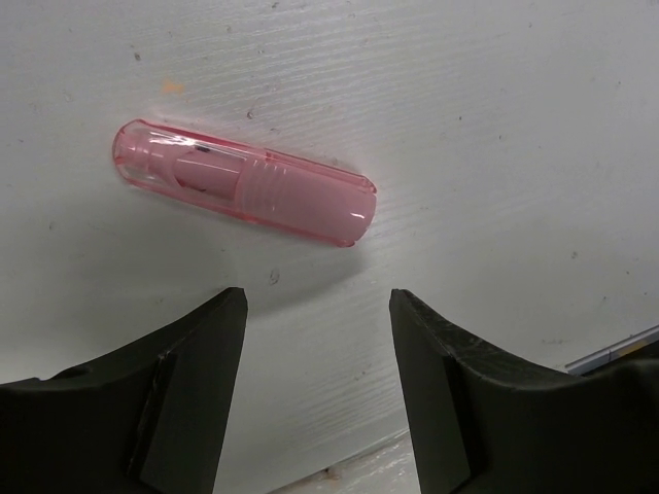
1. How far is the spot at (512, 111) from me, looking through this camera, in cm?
15.8 cm
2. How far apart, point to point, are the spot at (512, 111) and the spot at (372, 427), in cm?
15.9 cm
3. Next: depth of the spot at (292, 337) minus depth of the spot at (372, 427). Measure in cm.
-3.4 cm
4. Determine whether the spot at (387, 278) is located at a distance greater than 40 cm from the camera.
nope
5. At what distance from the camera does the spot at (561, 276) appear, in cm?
20.1 cm
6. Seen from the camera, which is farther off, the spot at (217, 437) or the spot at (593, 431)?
the spot at (217, 437)
